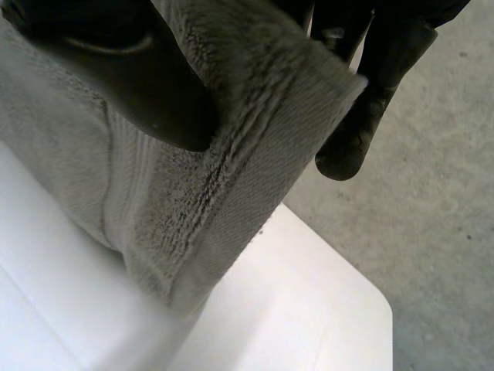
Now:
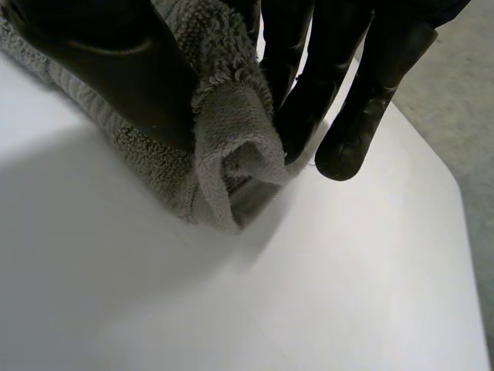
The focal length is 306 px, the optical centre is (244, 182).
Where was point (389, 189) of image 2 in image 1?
[309, 339]
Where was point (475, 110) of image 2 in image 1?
[387, 246]
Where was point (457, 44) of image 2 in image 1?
[359, 201]
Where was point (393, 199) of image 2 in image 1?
[312, 347]
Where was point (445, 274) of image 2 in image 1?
out of view
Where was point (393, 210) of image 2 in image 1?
[311, 358]
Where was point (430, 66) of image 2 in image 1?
[346, 215]
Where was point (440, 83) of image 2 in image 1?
[356, 227]
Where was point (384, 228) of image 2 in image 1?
out of view
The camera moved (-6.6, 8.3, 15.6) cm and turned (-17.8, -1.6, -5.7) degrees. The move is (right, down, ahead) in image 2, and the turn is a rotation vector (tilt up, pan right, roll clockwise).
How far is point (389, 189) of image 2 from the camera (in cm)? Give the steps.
Match in image 1: (309, 339)
Lens distortion: small
With the camera's turn undone = (309, 339) rotated by (17.8, 1.6, 5.7) degrees = (301, 238)
Disparity in x = 301 - 389 = -88 px
Pixels from centre = 301 - 244 = 57 px
Depth = (focal length × move right - pixels from centre × move ahead) / disparity = (306 × (-6.6) - 57 × 15.6) / (-88) = (-2019.6 - 889.2) / (-88) = -2908.8 / (-88) = 33.1 cm
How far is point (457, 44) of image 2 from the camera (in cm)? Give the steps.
Match in image 1: (359, 201)
Lens distortion: small
With the camera's turn undone = (359, 201) rotated by (17.8, 1.6, 5.7) degrees = (374, 117)
Disparity in x = 374 - 457 = -83 px
Pixels from centre = 374 - 244 = 130 px
Depth = (focal length × move right - pixels from centre × move ahead) / disparity = (306 × (-6.6) - 130 × 15.6) / (-83) = (-2019.6 - 2028) / (-83) = -4047.6 / (-83) = 48.8 cm
